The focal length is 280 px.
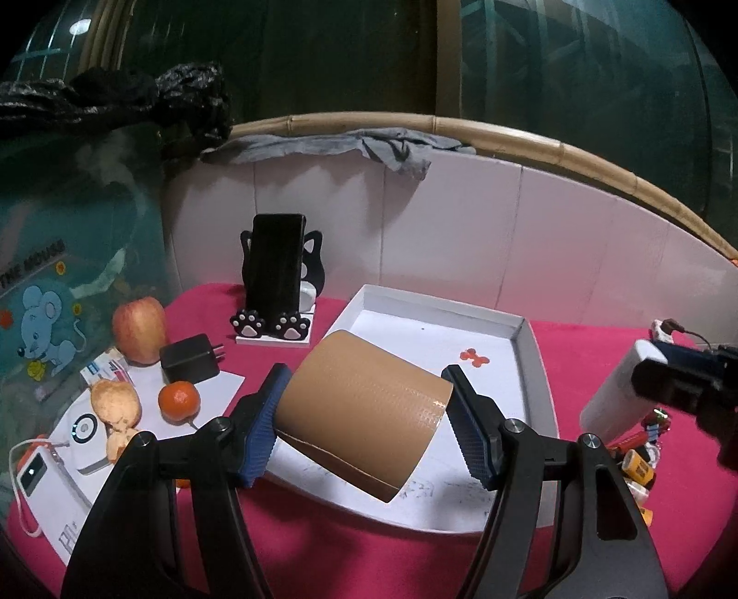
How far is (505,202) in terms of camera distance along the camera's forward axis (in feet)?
1.155

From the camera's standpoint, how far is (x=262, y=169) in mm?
368

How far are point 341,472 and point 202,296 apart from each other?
0.449m

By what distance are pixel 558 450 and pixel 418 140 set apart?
14.74 inches

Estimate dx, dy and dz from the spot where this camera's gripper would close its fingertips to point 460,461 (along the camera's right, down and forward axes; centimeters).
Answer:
(8.6, 11.0, 8.6)

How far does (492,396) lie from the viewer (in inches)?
11.27

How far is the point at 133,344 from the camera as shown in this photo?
0.824ft

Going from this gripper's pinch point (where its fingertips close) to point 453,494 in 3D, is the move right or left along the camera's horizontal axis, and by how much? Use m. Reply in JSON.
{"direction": "right", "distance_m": 0.074}

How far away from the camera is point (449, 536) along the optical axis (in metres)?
0.156

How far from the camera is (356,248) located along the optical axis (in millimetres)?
412

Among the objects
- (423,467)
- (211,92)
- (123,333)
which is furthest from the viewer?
(211,92)

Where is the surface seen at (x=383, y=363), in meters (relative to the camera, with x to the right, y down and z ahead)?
(0.006, 0.021, 0.092)

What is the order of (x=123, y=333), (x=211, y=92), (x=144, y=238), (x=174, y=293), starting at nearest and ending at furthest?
(x=123, y=333) < (x=211, y=92) < (x=144, y=238) < (x=174, y=293)

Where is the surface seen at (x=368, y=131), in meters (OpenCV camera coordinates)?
(0.005, -0.233, 0.340)

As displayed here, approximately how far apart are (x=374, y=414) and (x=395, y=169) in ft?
1.084

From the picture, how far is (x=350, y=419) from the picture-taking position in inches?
3.09

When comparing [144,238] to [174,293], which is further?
[174,293]

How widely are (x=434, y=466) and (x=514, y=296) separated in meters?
0.312

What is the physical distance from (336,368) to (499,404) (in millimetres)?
263

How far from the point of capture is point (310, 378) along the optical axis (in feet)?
0.277

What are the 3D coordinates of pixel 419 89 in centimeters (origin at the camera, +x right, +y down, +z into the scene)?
(9.6, -37.2, 39.1)

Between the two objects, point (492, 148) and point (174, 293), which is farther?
point (174, 293)

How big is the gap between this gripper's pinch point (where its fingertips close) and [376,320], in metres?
0.277

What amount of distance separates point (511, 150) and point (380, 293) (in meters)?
0.301

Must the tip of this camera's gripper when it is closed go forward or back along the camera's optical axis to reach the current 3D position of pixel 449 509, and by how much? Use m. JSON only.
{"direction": "forward", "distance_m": 0.046}

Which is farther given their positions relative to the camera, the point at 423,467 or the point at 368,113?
the point at 368,113

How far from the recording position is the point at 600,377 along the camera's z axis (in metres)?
0.297
